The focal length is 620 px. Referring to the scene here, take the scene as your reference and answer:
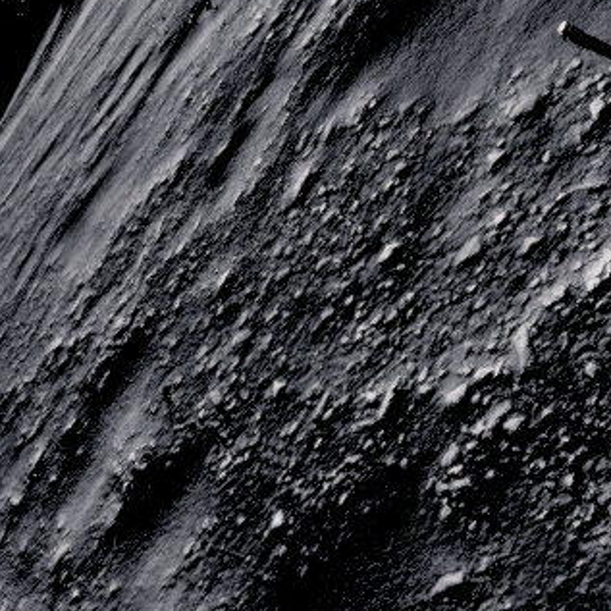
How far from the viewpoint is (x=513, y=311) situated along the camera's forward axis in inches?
62.7

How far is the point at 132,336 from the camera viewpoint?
358 cm

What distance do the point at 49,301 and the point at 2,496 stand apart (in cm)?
190

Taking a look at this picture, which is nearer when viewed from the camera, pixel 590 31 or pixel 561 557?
pixel 561 557

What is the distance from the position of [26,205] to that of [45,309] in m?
3.93

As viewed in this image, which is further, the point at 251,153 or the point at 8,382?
the point at 8,382

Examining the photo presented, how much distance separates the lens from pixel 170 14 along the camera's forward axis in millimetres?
7544

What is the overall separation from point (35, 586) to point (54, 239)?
13.4ft

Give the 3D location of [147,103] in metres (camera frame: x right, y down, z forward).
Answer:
(-1.34, -1.73, 6.17)

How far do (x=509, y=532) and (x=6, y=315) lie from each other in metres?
6.22

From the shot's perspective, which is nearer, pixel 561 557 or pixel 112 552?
pixel 561 557

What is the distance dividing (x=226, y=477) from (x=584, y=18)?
1.91 metres

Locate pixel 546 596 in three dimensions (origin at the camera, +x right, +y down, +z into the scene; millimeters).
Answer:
(499, 603, 1145)

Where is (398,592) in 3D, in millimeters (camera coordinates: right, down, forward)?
(230, 719, 1432)

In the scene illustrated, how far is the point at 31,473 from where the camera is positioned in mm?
3779

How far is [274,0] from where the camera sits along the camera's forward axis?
15.0 feet

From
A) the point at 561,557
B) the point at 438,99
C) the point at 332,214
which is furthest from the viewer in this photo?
the point at 332,214

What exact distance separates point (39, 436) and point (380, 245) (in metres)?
2.79

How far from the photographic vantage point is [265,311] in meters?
2.59

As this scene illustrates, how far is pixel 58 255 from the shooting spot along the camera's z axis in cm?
602

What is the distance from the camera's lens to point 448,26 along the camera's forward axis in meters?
2.54

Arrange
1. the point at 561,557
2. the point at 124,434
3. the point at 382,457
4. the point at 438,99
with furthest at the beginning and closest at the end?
the point at 124,434 > the point at 438,99 > the point at 382,457 > the point at 561,557

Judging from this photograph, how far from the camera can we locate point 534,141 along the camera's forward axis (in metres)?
1.85
